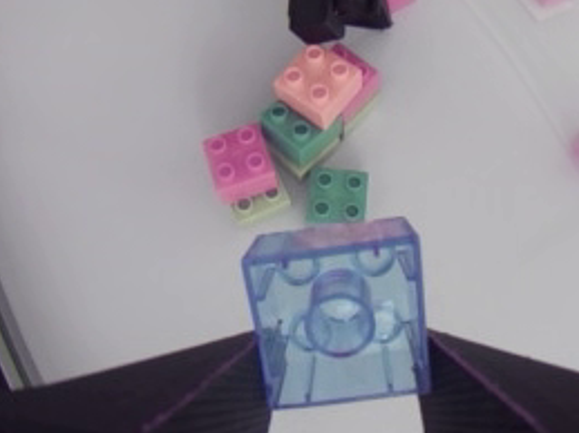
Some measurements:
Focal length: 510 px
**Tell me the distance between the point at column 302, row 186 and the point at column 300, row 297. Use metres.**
0.207

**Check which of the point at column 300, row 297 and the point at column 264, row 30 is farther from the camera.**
point at column 264, row 30

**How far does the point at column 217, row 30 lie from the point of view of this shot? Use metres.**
0.324

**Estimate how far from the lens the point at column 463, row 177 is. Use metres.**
0.291

